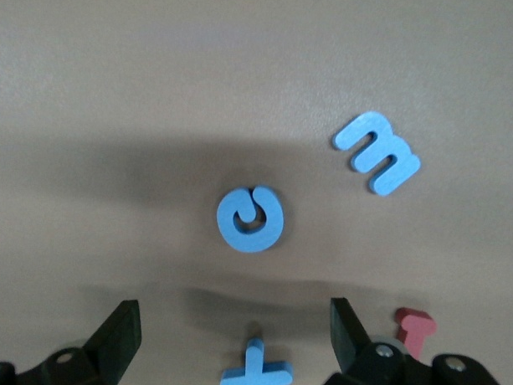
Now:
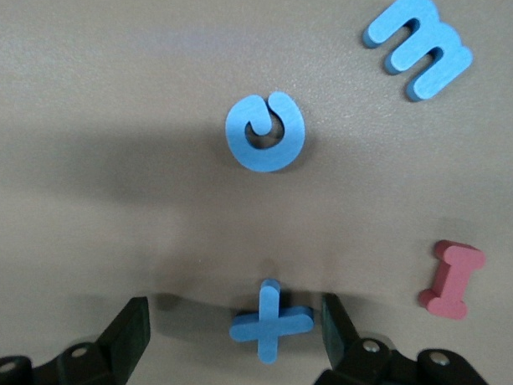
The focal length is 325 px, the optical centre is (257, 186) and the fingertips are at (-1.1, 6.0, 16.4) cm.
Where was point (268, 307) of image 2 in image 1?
[253, 363]
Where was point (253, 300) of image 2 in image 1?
[240, 356]
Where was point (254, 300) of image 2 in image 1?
[241, 355]
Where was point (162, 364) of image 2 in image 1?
out of view
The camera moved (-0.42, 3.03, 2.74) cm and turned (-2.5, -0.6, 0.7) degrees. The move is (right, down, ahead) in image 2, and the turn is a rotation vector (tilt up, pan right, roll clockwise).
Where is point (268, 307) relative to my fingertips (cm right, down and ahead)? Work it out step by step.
Match in image 1: (253, 363)
Lens distortion: small
Without the rotation = (253, 363) rotated by (2.5, 0.6, -0.7) degrees = (258, 345)
Disparity in y = 345 - 307 = 38 px
Pixels from centre = 345 - 186 = 159 px
Depth = (focal length * move down - pixels from centre * move ahead) / disparity = (325 * 3.03 - 159 * 2.74) / 38 = (984.75 - 435.66) / 38 = 549.09 / 38 = 14.4 cm
Right of the camera = (x - centre x) * depth / focal length = (268 - 257) * 14.4 / 325 = 0.5 cm
Down from the camera = (y - centre y) * depth / focal length = (307 - 186) * 14.4 / 325 = 5.4 cm
Offset = (right, down, depth) - fingertips = (0.5, 5.4, 14.4) - (-1.1, 6.0, 16.4) = (1.6, -0.6, -2.0) cm
Between the fingers? yes
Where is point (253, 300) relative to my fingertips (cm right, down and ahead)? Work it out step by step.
Match in image 1: (240, 356)
Lens distortion: small
Without the rotation = (240, 356) rotated by (2.5, 0.6, -0.7) degrees = (246, 338)
Disparity in y = 338 - 300 = 38 px
Pixels from centre = 338 - 186 = 152 px
Depth = (focal length * move down - pixels from centre * move ahead) / disparity = (325 * 3.03 - 152 * 2.74) / 38 = (984.75 - 416.48) / 38 = 568.27 / 38 = 15.0 cm
Right of the camera = (x - centre x) * depth / focal length = (253 - 257) * 15.0 / 325 = -0.2 cm
Down from the camera = (y - centre y) * depth / focal length = (300 - 186) * 15.0 / 325 = 5.3 cm
Offset = (right, down, depth) - fingertips = (-0.2, 5.3, 15.0) - (-1.1, 6.0, 16.4) = (0.9, -0.7, -1.4) cm
Between the fingers? yes
